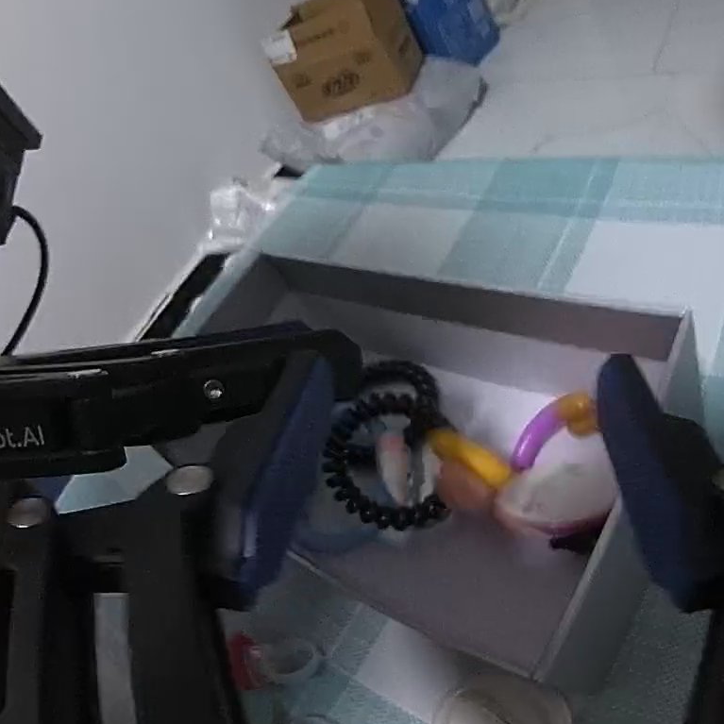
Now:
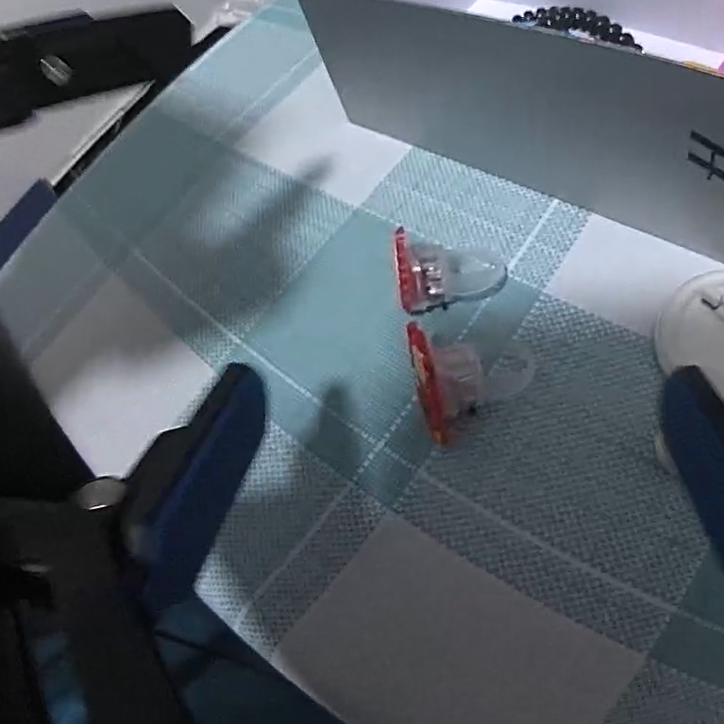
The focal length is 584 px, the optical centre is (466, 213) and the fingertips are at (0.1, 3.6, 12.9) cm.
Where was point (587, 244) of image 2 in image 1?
[387, 639]
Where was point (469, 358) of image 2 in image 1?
out of view
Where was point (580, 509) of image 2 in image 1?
out of view
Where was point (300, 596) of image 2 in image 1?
out of view
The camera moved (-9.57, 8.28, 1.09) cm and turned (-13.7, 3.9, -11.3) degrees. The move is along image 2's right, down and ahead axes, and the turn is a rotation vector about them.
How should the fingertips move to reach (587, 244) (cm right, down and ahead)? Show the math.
Match in image 1: (387, 639)
Lens distortion: too large to triangulate
Depth by eye ≈ 16.8 cm
Right of the camera = (x − centre x) × depth ÷ focal length = (587 − 466) × 16.8 ÷ 584 = 3.5 cm
Down from the camera = (y − centre y) × depth ÷ focal length = (244 − 213) × 16.8 ÷ 584 = 0.9 cm
From the fingertips = (right, down, depth) − fingertips = (3.5, 0.9, 16.8) − (0.1, 3.6, 12.9) = (3.4, -2.7, 3.9) cm
Between the fingers? no
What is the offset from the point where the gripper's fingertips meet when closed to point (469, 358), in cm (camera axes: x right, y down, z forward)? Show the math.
Match in image 1: out of view, so can't triangulate
Depth by eye ≈ 13.4 cm
Right of the camera = (x − centre x) × depth ÷ focal length = (469 − 466) × 13.4 ÷ 584 = 0.1 cm
Down from the camera = (y − centre y) × depth ÷ focal length = (358 − 213) × 13.4 ÷ 584 = 3.3 cm
From the fingertips = (right, down, depth) − fingertips = (0.1, 3.3, 13.4) − (0.1, 3.6, 12.9) = (0.0, -0.3, 0.5) cm
Between the fingers? maybe
